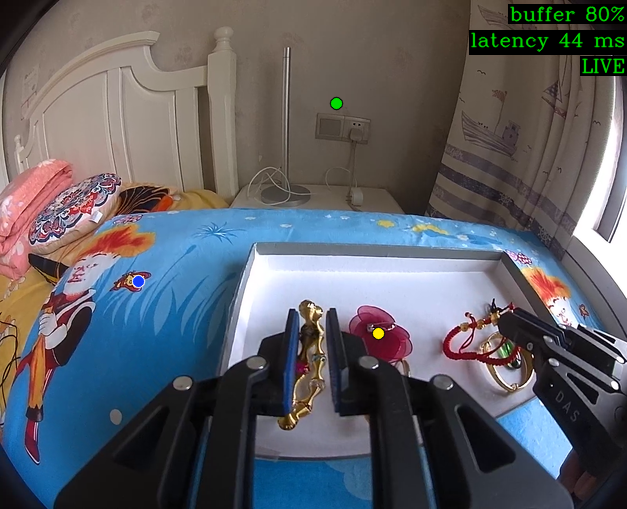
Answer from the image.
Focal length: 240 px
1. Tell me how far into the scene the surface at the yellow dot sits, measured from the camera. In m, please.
Approximately 0.157 meters
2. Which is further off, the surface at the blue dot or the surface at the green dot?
The surface at the green dot
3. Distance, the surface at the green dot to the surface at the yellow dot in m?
Approximately 0.744 meters
